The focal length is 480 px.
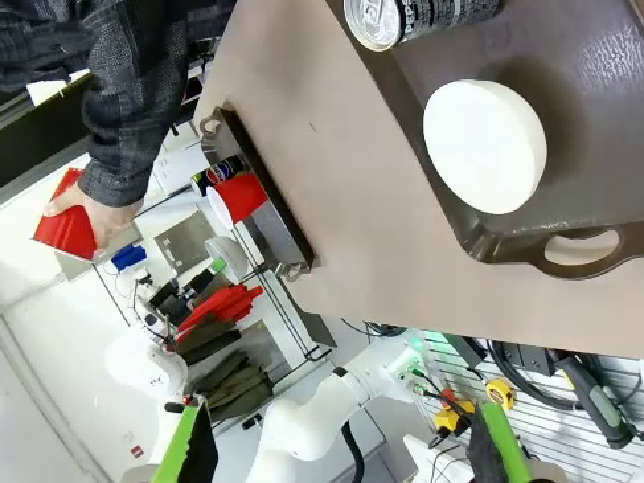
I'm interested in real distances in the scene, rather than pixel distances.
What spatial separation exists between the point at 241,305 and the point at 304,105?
10.699 feet

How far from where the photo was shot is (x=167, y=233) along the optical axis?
12.177 feet

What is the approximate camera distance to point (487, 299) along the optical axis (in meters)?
0.551

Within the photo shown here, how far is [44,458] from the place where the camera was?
3.114 m

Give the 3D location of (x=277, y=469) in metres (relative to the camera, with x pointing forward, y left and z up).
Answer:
(0.956, 0.100, -0.491)

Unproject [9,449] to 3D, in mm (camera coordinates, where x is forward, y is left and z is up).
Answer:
(2942, 2467, -1566)

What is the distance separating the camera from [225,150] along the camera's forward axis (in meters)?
1.088

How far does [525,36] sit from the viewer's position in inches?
12.76

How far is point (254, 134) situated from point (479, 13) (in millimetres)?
637

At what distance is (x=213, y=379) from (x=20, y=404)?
1.652 m

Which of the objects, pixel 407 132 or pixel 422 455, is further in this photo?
pixel 422 455

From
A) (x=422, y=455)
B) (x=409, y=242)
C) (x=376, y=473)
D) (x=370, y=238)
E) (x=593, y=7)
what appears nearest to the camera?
(x=593, y=7)

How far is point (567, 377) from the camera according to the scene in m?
0.641

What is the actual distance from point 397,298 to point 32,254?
11.796 ft

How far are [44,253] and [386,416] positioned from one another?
3221mm

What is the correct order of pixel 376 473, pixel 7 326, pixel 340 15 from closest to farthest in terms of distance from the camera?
1. pixel 340 15
2. pixel 7 326
3. pixel 376 473

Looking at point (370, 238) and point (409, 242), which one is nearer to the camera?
point (409, 242)

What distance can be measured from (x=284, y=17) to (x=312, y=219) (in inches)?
15.10

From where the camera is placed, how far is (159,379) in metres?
0.938

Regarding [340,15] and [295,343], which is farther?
[295,343]

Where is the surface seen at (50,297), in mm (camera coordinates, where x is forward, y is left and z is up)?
(3430, 2189, -410)

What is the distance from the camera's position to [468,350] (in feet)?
3.011

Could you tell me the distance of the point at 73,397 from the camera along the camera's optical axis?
11.351 feet
